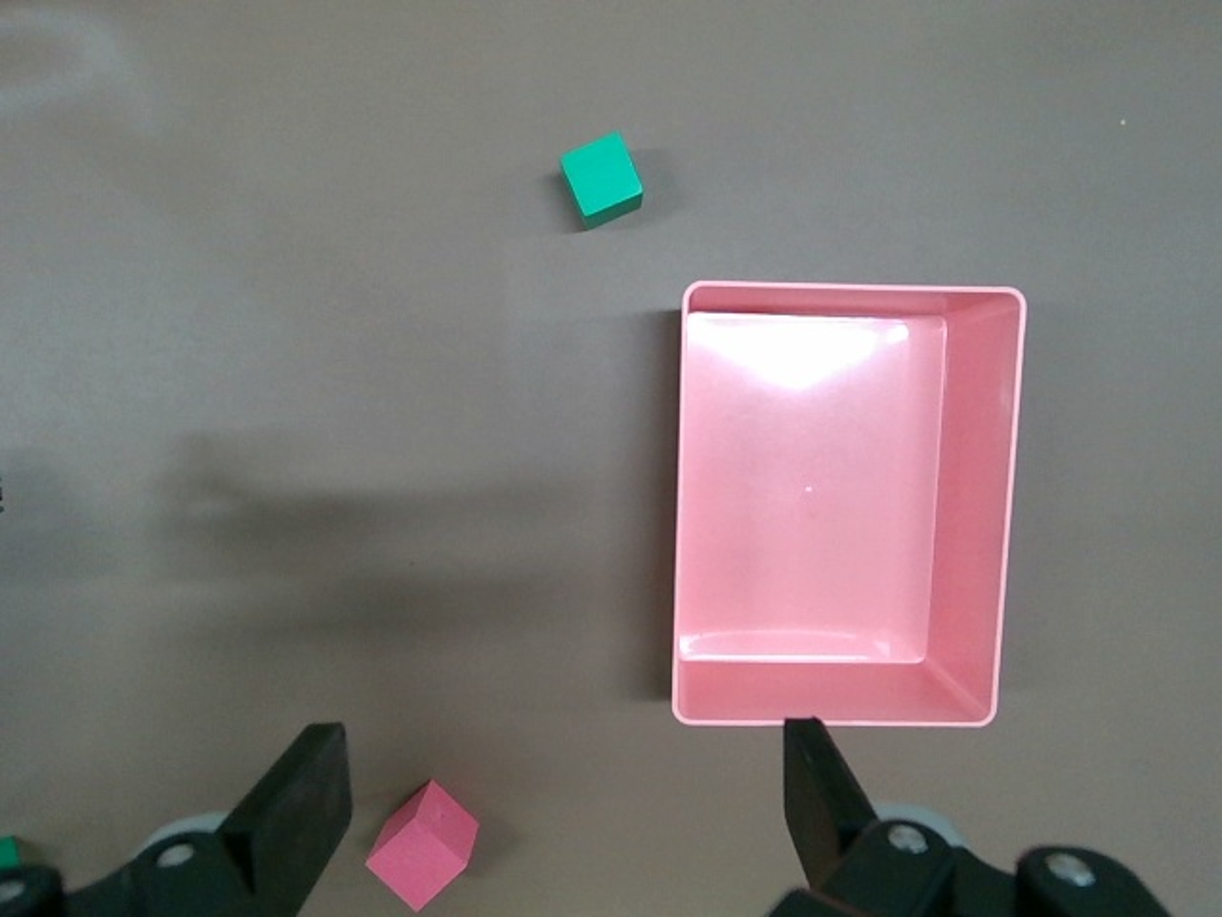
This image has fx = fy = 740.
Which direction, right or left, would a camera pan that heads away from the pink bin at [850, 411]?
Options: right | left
left
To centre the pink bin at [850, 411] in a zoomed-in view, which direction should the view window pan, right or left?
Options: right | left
right
